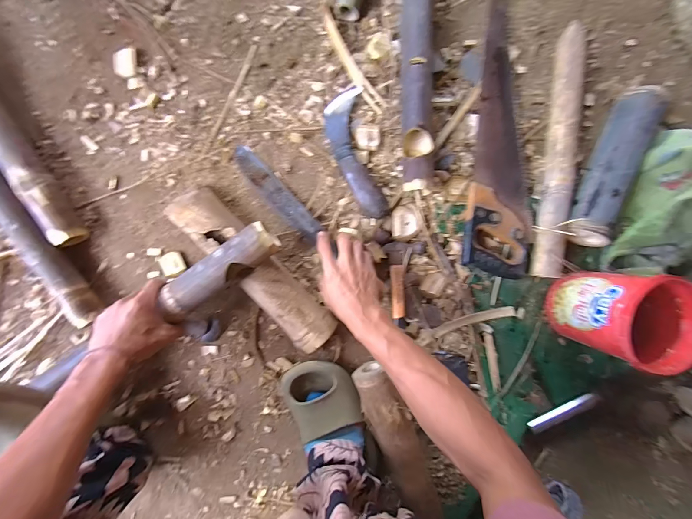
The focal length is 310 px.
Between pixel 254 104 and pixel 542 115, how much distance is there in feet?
1.68

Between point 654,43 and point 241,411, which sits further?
point 654,43

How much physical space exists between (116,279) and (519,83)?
781 millimetres

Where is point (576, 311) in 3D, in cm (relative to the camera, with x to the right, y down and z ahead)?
(38.8, 8.8, 52.8)

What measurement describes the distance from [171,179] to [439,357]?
0.56 m

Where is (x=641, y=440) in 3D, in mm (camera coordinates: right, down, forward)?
(587, 360, 623)

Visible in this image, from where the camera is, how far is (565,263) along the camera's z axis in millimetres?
536

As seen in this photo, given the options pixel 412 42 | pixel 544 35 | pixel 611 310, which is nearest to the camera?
pixel 611 310

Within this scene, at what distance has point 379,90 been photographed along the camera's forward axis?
1.784 feet

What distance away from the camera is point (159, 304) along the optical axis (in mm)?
439

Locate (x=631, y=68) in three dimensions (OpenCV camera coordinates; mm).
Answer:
(534, -357, 589)

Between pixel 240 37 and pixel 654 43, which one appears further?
pixel 654 43

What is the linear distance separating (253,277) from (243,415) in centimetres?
24.7

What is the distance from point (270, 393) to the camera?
0.54 metres

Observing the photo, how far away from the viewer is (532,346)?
0.57 metres

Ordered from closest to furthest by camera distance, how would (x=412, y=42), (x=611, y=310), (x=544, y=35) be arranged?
1. (x=611, y=310)
2. (x=412, y=42)
3. (x=544, y=35)

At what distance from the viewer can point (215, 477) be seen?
536 millimetres

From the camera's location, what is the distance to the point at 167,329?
445 mm

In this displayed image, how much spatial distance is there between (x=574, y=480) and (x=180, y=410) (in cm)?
74.8

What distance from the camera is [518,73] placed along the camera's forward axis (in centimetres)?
58.0

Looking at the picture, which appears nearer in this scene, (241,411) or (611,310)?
(611,310)

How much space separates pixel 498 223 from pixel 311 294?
1.132 ft

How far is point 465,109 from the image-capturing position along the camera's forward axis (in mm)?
544
